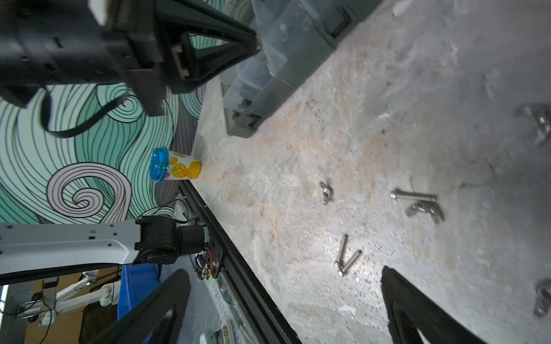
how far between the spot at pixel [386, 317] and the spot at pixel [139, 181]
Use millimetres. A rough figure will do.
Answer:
Somewhere around 740 mm.
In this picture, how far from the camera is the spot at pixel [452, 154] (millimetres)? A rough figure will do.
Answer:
Estimated at 165 mm.
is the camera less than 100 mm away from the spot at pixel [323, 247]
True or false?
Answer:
False
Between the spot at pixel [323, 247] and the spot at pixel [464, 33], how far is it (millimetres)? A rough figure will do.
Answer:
I'd say 240 mm.
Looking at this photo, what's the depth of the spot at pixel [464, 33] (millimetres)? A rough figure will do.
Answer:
Close to 167 mm.
